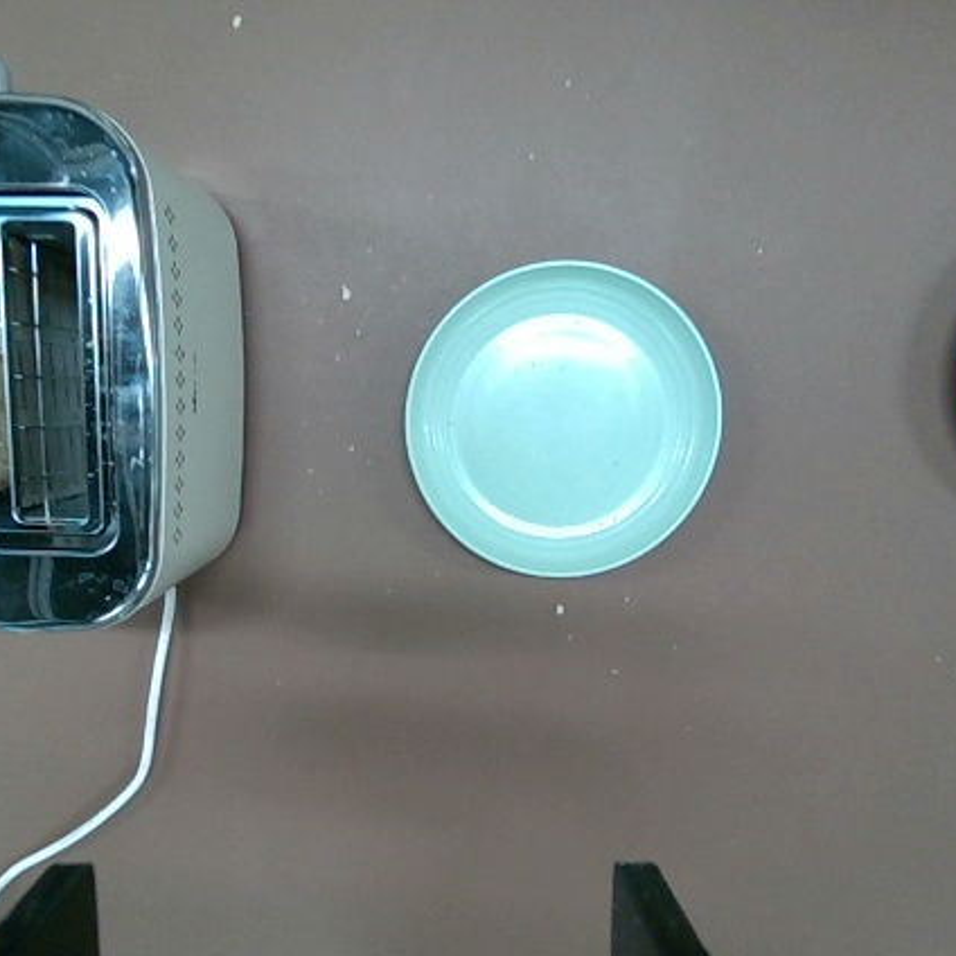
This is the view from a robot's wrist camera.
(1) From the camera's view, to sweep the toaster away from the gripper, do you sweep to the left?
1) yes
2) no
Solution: 1)
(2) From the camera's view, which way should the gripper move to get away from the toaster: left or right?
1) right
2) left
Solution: 1)
